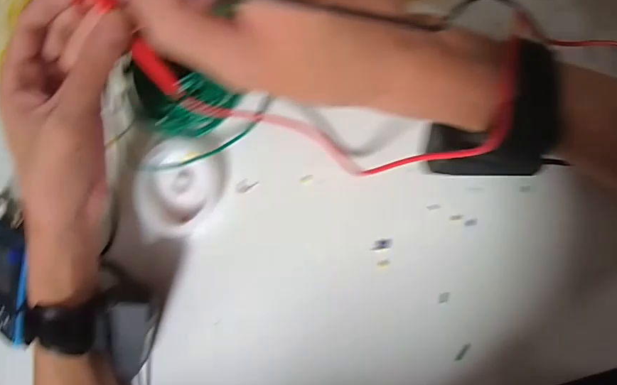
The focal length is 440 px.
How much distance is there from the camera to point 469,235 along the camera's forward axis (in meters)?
0.26

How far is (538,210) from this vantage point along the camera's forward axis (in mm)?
254

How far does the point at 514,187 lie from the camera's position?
25.6 cm

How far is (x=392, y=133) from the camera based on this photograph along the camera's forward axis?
0.28m

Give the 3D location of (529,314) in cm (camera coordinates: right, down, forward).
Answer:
(14.0, 8.1, 24.8)

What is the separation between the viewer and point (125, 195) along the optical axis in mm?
312

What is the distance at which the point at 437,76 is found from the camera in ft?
0.59

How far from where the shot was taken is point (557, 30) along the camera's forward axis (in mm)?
258

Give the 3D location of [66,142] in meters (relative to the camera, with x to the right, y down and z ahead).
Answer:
(-0.131, -0.025, 0.208)

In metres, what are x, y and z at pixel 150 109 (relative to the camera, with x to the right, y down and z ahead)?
(-0.118, -0.059, 0.304)

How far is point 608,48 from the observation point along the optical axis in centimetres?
23.9

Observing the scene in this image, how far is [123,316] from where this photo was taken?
0.852ft
